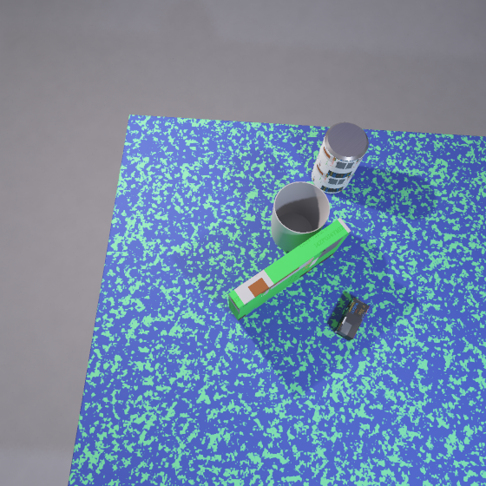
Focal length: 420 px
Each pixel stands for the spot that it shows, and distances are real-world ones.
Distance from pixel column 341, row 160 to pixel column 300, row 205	4 inches
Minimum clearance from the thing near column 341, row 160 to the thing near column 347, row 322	7 inches
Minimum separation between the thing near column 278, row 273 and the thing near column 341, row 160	4 inches
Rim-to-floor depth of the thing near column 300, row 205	4 inches
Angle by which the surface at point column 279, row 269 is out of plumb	90°
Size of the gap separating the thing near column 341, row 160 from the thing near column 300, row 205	2 inches
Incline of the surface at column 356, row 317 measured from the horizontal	0°
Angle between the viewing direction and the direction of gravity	18°
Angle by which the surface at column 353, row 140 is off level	0°
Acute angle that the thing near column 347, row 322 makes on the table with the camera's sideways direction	59°
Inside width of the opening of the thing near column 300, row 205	3 inches
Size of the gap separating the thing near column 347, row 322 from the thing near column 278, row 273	3 inches
